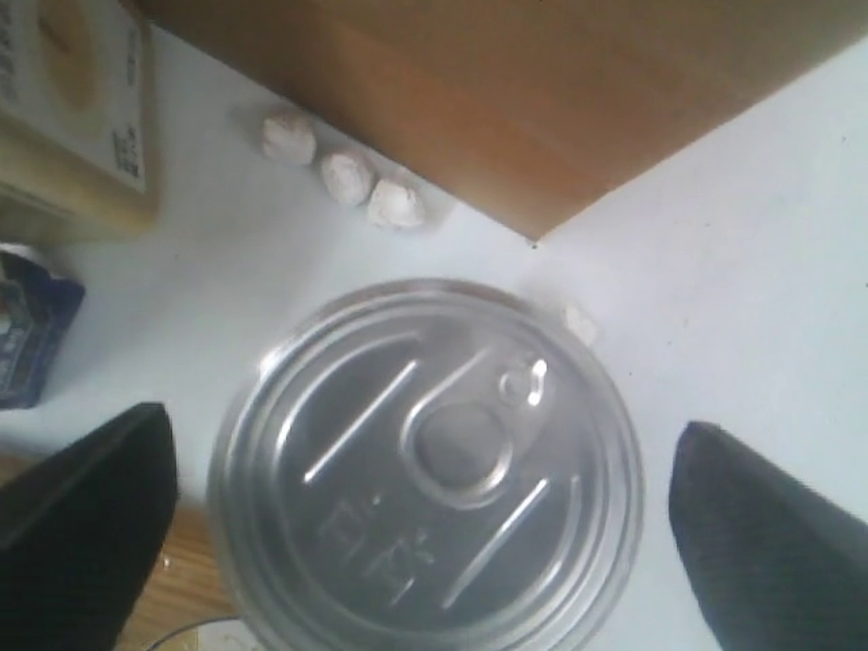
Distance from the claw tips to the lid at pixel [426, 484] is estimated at 3mm.
